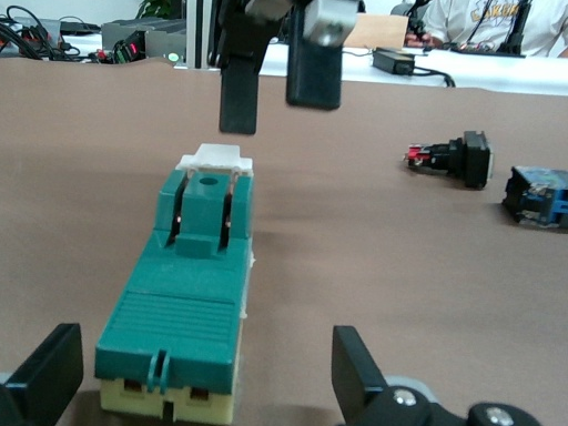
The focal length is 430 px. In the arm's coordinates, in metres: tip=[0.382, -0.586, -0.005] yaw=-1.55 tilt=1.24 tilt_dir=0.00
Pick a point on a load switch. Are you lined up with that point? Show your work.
Load switch: pixel (180, 305)
Where the gripper would land if it went straight down: (207, 350)
Gap right in the picture ≈ -0.010 m
Gap up in the picture ≈ -0.006 m (measured in the arm's xy plane; from this camera angle, the point appears above the landing spot)
Picture right, in the arm's axes = (cos(yaw), sin(yaw)) = (cos(-1.55), sin(-1.55)) = (0.021, -1.000)
Picture up, in the arm's axes = (-sin(yaw), cos(yaw)) = (1.000, 0.021)
Move = gap right × picture right + gap up × picture up = -0.010 × (0.021, -1.000) + (-0.006) × (1.000, 0.021) = (-0.006, 0.010) m
New position = tip + move = (0.382, -0.586) + (-0.006, 0.010) = (0.376, -0.576) m
Distance to move = √((-0.006)² + 0.010²) = 0.012 m
Lined up (within 0.02 m)? 0.012 < 0.02, so yes
